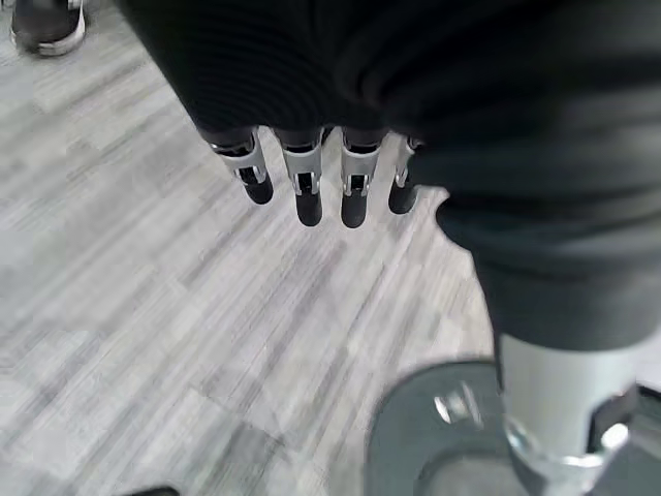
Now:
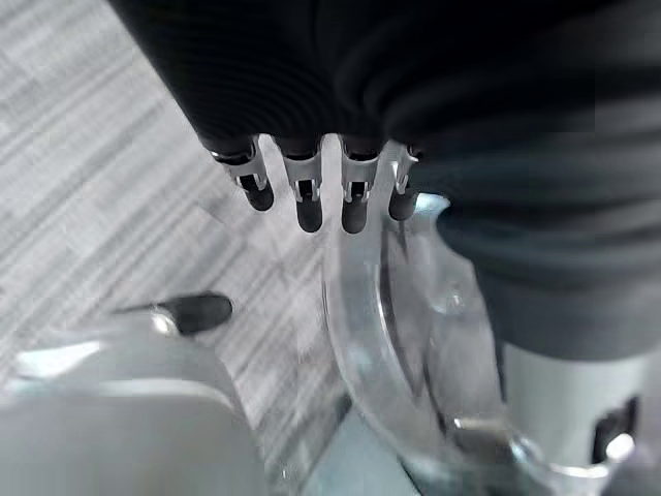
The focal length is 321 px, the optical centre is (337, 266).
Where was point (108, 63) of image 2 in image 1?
[77, 254]
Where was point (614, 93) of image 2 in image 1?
on the gripper
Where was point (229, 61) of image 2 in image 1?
on the gripper
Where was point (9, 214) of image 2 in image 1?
out of view
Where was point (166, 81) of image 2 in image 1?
on the gripper
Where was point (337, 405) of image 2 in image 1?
out of view
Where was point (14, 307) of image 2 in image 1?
out of view
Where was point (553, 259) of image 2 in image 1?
on the gripper
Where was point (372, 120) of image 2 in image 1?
on the gripper
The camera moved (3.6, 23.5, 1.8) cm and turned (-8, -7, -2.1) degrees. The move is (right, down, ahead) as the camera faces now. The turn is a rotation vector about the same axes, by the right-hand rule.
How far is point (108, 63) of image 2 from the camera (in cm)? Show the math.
In image 1: (77, 254)
Lens distortion: small
With the camera's turn undone = (77, 254) rotated by (8, 7, 2.1) degrees = (134, 203)
Parallax in y = 203 - 63 = 140 px
Pixels from centre = 203 - 266 = -63 px
Depth = (focal length · move down - pixels from centre · move ahead) / parallax = (321 · 23.5 - (-63) · 1.8) / 140 = (7543.5 - (-113.4)) / 140 = 7656.9 / 140 = 54.7 cm
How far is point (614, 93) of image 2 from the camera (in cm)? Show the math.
In image 1: it moves with the camera, so can't triangulate
Estimated depth ≈ 4.5 cm
